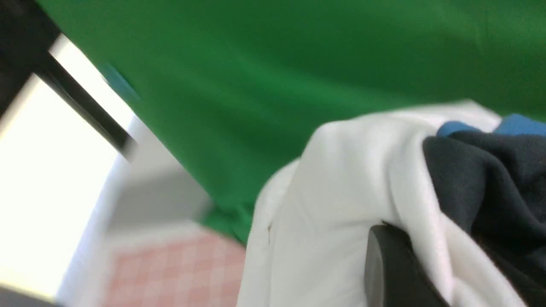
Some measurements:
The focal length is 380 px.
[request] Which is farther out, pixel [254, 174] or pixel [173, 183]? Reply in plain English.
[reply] Pixel [173, 183] is further away.
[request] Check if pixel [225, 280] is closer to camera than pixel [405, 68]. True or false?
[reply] False.
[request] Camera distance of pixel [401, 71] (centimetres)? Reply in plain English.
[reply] It's about 35.9 cm away.
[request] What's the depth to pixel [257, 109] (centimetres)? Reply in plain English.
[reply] Pixel [257, 109] sits about 38.6 cm away.
